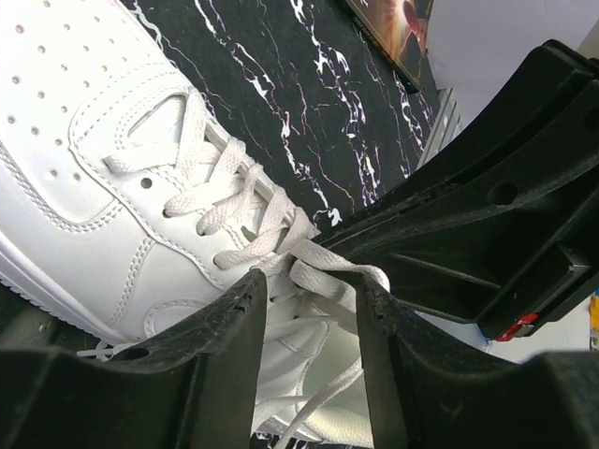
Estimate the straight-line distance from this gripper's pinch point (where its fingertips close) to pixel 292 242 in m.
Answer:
0.021

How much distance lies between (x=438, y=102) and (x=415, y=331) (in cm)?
59.3

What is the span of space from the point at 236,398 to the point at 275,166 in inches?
9.10

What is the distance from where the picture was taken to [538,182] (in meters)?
0.123

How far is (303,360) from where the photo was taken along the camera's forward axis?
0.173 m

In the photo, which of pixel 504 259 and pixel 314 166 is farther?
pixel 314 166

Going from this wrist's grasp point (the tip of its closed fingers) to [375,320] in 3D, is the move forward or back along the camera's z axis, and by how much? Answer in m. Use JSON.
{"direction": "back", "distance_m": 0.051}

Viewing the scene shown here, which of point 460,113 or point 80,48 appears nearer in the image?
point 80,48

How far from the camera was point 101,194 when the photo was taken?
14.3 centimetres

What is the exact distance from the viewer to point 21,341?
0.176 m

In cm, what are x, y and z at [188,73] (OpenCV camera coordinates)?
(-6.6, -9.1, 24.6)

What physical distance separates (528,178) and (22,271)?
0.594ft

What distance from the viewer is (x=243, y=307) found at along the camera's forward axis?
105mm

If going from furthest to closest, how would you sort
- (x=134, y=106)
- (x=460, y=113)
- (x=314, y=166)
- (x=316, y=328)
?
(x=460, y=113)
(x=314, y=166)
(x=316, y=328)
(x=134, y=106)

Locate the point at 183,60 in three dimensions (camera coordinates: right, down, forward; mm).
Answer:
(-68, -98, 244)

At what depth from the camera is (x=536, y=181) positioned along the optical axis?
124 millimetres

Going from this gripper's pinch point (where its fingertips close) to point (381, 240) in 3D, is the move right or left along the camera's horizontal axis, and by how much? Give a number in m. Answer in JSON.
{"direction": "right", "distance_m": 0.026}

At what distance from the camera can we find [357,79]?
40.9cm

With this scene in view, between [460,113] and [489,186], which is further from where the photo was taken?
[460,113]

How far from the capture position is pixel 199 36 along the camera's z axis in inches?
9.94

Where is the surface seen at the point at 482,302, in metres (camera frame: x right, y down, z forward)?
(0.076, 0.032, 0.164)

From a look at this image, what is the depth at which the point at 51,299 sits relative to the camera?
164mm

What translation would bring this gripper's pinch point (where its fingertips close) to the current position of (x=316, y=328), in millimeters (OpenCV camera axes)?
(4, 24, 19)

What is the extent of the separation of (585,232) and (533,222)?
18mm

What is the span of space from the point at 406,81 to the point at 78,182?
44.6 cm

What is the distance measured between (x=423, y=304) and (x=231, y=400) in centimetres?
9.9

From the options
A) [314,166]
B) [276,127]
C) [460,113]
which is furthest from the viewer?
[460,113]
